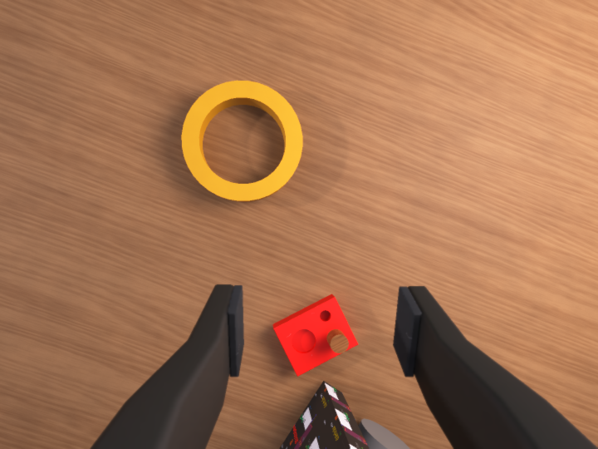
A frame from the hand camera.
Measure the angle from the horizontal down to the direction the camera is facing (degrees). roughly 85°
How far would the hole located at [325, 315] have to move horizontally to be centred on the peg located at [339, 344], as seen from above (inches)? roughly 0.9 inches
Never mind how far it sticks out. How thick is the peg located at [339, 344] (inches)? roughly 0.6 inches
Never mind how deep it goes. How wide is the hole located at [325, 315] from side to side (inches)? roughly 0.4 inches
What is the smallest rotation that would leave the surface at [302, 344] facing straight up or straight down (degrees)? roughly 0°
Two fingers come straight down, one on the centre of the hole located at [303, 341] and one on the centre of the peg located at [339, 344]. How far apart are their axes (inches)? roughly 1.1 inches
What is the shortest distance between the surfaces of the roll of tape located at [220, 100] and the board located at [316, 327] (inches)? roughly 4.3 inches
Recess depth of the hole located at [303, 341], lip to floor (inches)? roughly 0.2 inches
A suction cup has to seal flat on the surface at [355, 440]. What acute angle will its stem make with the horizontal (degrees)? roughly 0°
